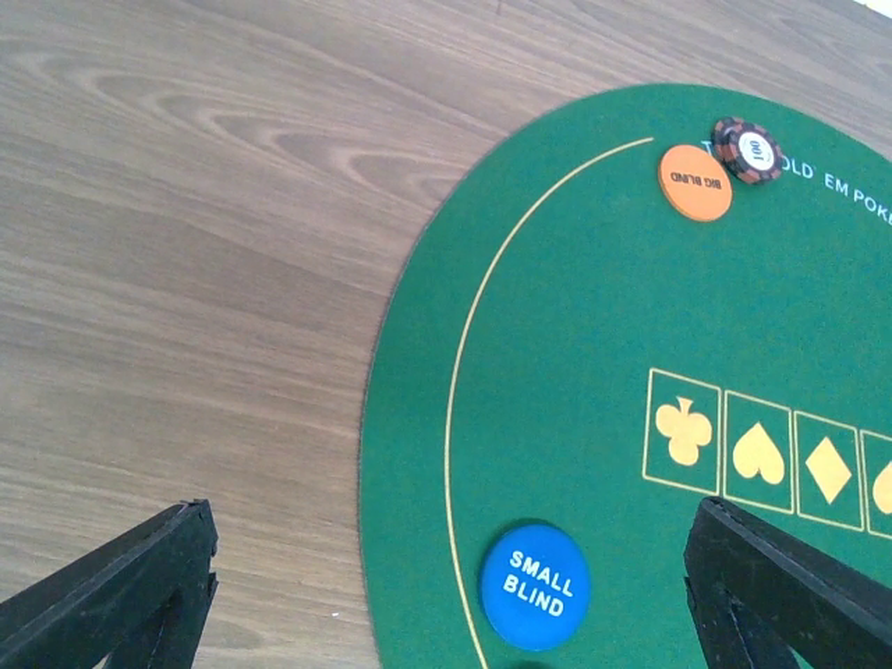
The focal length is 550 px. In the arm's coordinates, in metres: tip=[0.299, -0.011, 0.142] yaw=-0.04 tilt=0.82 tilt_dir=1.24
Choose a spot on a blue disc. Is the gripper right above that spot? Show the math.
Blue disc: pixel (534, 577)
Where the gripper would land: (349, 531)
Offset right in the image ≈ 0.076 m
Offset up in the image ≈ -0.019 m
Image right, in the arm's axes = (cos(yaw), sin(yaw)) = (cos(-0.04), sin(-0.04)) = (0.999, -0.040)
Image up, in the arm's axes = (-sin(yaw), cos(yaw)) = (0.040, 0.999)
Move = offset right × image right + offset up × image up = 0.076 × (0.999, -0.040) + (-0.019) × (0.040, 0.999) = (0.075, -0.022) m
New position = tip + move = (0.299, -0.011) + (0.075, -0.022) = (0.374, -0.033) m
Length of the move = √(0.075² + (-0.022)²) = 0.078 m
Lined up (within 0.02 m)? 0.078 ≥ 0.02, so no
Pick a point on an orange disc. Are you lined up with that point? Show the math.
Orange disc: pixel (694, 181)
Where the gripper would land: (349, 531)
Offset right in the image ≈ 0.190 m
Offset up in the image ≈ 0.190 m
Image right, in the arm's axes = (cos(yaw), sin(yaw)) = (cos(-0.04), sin(-0.04)) = (0.999, -0.040)
Image up, in the arm's axes = (-sin(yaw), cos(yaw)) = (0.040, 0.999)
Move = offset right × image right + offset up × image up = 0.190 × (0.999, -0.040) + 0.190 × (0.040, 0.999) = (0.197, 0.182) m
New position = tip + move = (0.299, -0.011) + (0.197, 0.182) = (0.496, 0.171) m
Length of the move = √(0.197² + 0.182²) = 0.268 m
Lined up (within 0.02 m)? 0.268 ≥ 0.02, so no
